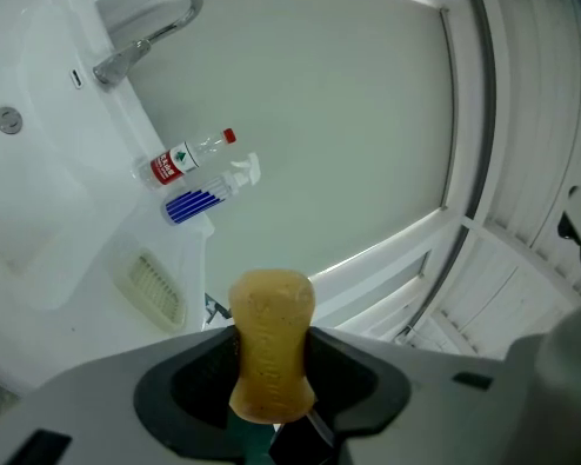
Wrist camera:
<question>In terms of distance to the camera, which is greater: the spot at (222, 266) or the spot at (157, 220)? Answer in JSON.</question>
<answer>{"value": "spot at (222, 266)"}</answer>
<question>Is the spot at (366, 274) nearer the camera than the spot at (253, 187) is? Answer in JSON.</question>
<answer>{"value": false}</answer>
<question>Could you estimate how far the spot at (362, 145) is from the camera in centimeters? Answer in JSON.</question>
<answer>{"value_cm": 83.8}</answer>
